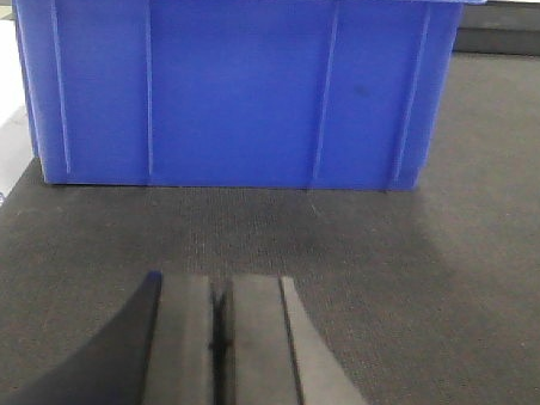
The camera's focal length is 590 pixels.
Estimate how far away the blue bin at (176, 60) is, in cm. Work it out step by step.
Real size ~ 32.3 cm
Edge pixels: (19, 58), (448, 66)
Apparent size = sqrt((448 - 19)**2 + (66 - 58)**2) = 429 px
Depth = focal length * real size / apparent size = 590 * 32.3 / 429 = 44.4 cm
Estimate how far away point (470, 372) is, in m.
0.31
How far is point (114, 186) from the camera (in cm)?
48.6
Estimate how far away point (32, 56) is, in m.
0.43
